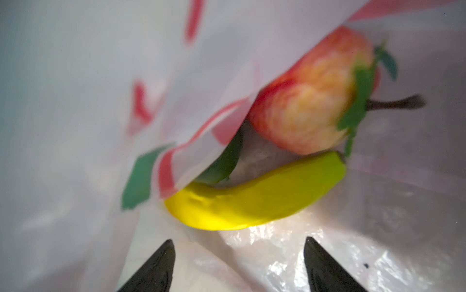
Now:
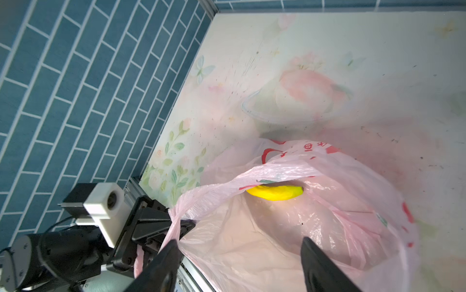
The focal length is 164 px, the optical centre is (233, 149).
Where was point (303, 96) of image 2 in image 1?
out of view
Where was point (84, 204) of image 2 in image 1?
moved
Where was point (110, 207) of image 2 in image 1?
moved
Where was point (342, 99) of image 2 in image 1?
out of view
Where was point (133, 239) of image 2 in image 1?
moved
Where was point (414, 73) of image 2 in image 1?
out of view
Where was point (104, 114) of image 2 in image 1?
out of view
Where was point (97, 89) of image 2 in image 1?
out of view
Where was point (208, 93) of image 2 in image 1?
out of view
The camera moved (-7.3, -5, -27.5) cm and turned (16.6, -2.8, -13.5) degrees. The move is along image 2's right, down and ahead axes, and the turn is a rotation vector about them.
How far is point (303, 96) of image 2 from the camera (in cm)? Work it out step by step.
Match in image 1: out of view, so can't triangulate
Depth ≈ 42.0 cm
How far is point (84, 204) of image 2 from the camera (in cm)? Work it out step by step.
Match in image 1: it moved, so can't triangulate
Depth ≈ 17.6 cm
